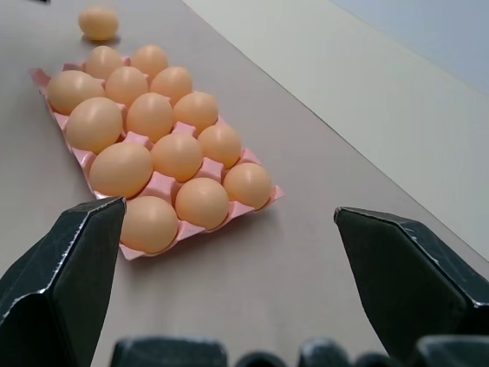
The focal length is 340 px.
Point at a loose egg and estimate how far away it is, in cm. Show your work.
Pixel: (98, 22)
Edge pixels: (79, 26), (118, 26)
Span in pixels = 118 - 79 = 39 px
Actual span ≈ 4.7 cm
Depth = focal length * actual span / span in pixels = 340 * 4.7 / 39 = 41.0 cm
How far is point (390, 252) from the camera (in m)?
0.075
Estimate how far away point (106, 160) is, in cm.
24.4
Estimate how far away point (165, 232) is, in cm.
22.2
